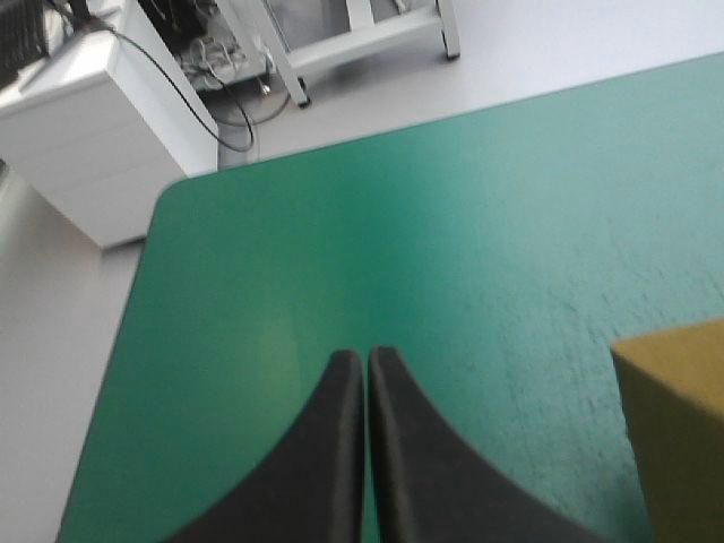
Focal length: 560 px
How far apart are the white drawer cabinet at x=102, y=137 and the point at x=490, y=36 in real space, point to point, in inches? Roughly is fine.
50in
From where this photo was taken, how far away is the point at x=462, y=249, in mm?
466mm
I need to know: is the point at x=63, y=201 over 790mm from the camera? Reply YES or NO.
YES
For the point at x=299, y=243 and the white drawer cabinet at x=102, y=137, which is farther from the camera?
the white drawer cabinet at x=102, y=137
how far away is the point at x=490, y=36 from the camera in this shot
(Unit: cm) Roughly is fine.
189cm
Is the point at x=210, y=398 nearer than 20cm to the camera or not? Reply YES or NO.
NO
